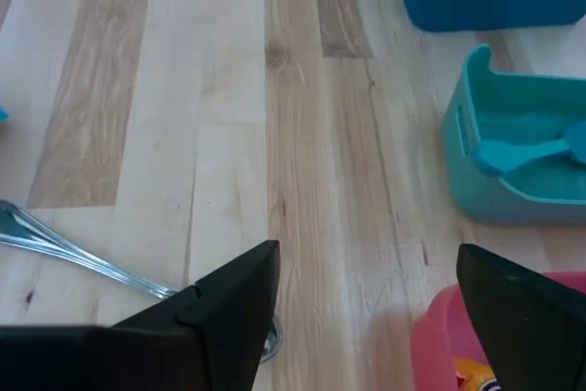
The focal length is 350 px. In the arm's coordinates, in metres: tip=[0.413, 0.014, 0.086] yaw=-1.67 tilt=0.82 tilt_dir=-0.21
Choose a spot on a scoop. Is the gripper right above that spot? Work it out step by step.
Scoop: pixel (544, 152)
Where the gripper would land: (336, 305)
Gap right in the image ≈ 0.114 m
Gap up in the image ≈ 0.080 m
Image right, in the arm's axes = (cos(yaw), sin(yaw)) = (cos(-1.67), sin(-1.67)) = (-0.099, -0.995)
Image up, in the arm's axes = (-sin(yaw), cos(yaw)) = (0.995, -0.099)
Move = gap right × image right + gap up × image up = 0.114 × (-0.099, -0.995) + 0.080 × (0.995, -0.099) = (0.068, -0.121) m
Goal = tip + move = (0.413, 0.014) + (0.068, -0.121) = (0.481, -0.107) m
Distance to move = √(0.068² + (-0.121)²) = 0.139 m
Lined up (within 0.02 m)? 0.139 ≥ 0.02, so no
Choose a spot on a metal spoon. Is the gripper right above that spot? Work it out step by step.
Metal spoon: pixel (55, 251)
Where the gripper would land: (336, 305)
Gap right in the image ≈ -0.151 m
Gap up in the image ≈ 0.023 m
Image right, in the arm's axes = (cos(yaw), sin(yaw)) = (cos(-1.67), sin(-1.67)) = (-0.099, -0.995)
Image up, in the arm's axes = (-sin(yaw), cos(yaw)) = (0.995, -0.099)
Move = gap right × image right + gap up × image up = -0.151 × (-0.099, -0.995) + 0.023 × (0.995, -0.099) = (0.038, 0.148) m
Goal = tip + move = (0.413, 0.014) + (0.038, 0.148) = (0.451, 0.162) m
Distance to move = √(0.038² + 0.148²) = 0.153 m
Lined up (within 0.02 m)? 0.153 ≥ 0.02, so no
